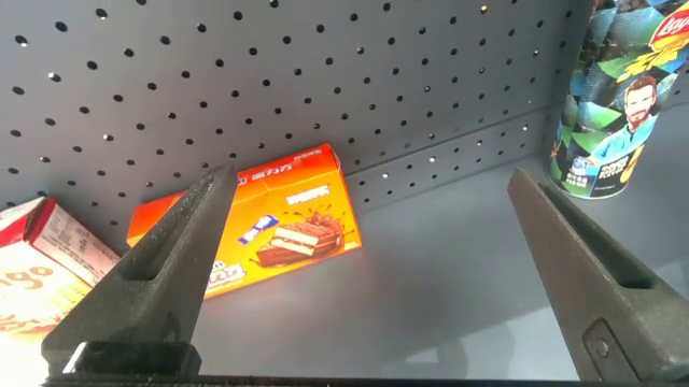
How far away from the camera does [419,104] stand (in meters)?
0.307

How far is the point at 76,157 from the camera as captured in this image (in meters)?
0.265

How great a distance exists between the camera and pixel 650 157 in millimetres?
369

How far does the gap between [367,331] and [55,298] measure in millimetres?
252

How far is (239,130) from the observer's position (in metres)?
0.284

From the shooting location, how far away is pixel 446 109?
31.6cm

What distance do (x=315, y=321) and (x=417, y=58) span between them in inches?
9.12

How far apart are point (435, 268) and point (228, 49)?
240 millimetres

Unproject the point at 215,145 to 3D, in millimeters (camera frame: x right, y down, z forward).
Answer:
(-103, -43, 287)

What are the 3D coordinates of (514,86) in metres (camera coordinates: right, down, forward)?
(0.154, -0.100, 0.316)

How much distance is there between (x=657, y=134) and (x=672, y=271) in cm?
19.0

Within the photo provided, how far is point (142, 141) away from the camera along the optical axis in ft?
0.886

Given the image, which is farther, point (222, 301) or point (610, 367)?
point (222, 301)

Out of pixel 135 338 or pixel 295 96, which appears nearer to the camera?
pixel 135 338

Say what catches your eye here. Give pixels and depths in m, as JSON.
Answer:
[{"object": "green can", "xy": [608, 108], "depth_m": 0.261}, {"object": "back orange box", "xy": [258, 220], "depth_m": 0.295}]

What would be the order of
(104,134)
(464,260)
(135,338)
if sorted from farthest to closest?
(464,260)
(104,134)
(135,338)

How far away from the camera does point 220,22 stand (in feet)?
0.756

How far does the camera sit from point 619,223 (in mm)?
319
